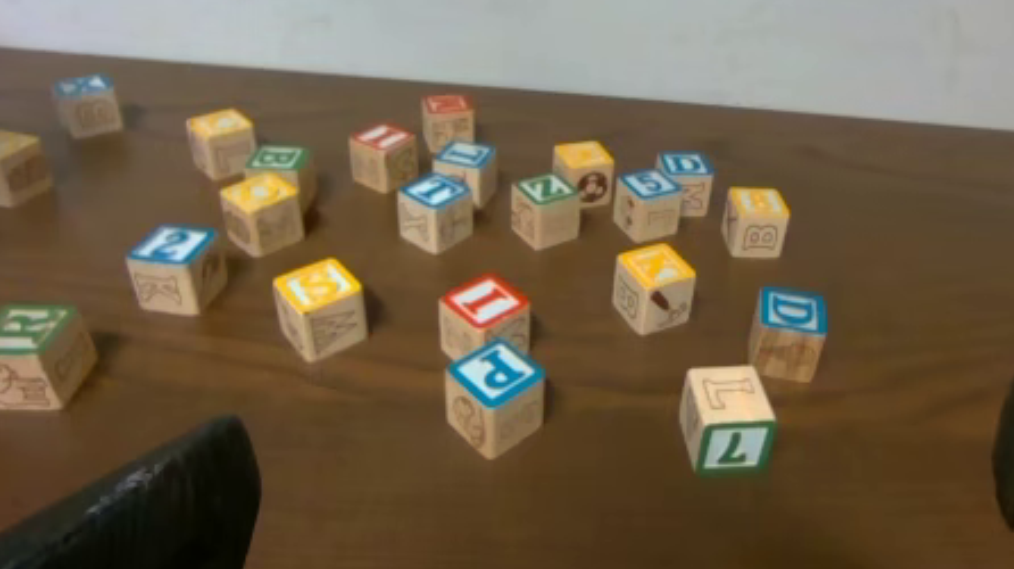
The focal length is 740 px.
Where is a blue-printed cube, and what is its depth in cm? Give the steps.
Position in the image: (792, 315)
Edges: (781, 376), (795, 293)
Apparent span = √((795 - 781)² + (376 - 293)²) = 84 px
True span ≈ 4.0 cm
Depth = focal length × true span / apparent span = 740 × 4.0 / 84 = 35.2 cm
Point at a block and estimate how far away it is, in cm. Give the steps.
Position in the image: (494, 376)
Edges: (459, 432), (531, 360)
Apparent span = √((531 - 459)² + (432 - 360)²) = 102 px
True span ≈ 4.1 cm
Depth = focal length × true span / apparent span = 740 × 4.1 / 102 = 29.7 cm
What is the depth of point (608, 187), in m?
0.464
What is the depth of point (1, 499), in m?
0.261
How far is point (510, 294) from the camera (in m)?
0.338
